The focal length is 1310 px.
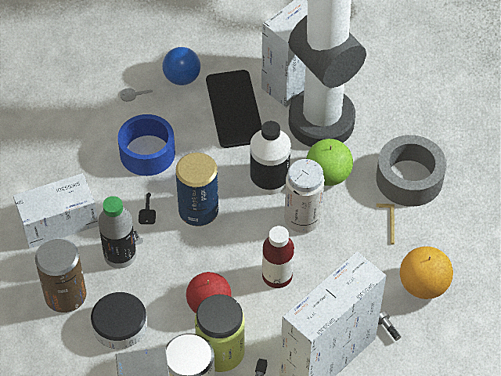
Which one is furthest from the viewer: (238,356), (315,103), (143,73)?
(143,73)

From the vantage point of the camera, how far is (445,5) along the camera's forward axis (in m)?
2.420

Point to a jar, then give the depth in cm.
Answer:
(304, 196), 204.3 cm

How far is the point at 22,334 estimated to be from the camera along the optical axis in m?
2.029

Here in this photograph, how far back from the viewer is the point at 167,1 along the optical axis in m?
2.424

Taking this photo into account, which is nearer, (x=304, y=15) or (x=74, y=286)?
(x=74, y=286)

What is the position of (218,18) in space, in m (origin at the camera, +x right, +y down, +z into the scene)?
(-0.060, -0.311, 2.401)

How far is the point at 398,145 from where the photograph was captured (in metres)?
2.178

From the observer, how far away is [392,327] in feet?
6.630

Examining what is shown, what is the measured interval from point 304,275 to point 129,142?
392mm

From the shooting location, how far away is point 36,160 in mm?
2217

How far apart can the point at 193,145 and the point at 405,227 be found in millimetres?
387

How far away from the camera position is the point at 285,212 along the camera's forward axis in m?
2.122

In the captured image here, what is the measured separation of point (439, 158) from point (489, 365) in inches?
14.25

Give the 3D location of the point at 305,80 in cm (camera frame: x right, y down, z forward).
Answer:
(9.1, -17.7, 215.5)

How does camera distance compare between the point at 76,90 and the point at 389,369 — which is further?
the point at 76,90

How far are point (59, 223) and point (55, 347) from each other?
0.204 m

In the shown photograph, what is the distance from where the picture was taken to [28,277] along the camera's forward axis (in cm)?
208.7

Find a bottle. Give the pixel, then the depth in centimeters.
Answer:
[117,233], 201.4 centimeters
